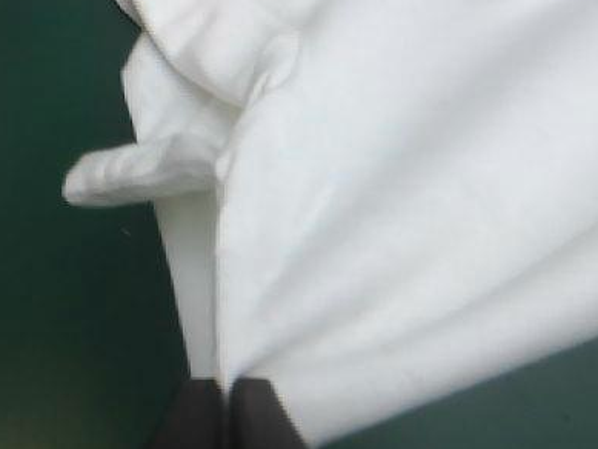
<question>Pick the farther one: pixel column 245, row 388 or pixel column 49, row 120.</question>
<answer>Pixel column 49, row 120</answer>
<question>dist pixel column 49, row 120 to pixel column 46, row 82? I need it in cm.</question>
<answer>1.7cm</answer>
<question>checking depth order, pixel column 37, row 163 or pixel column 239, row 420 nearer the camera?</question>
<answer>Pixel column 239, row 420</answer>
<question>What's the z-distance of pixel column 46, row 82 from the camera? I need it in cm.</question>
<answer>31.3cm</answer>
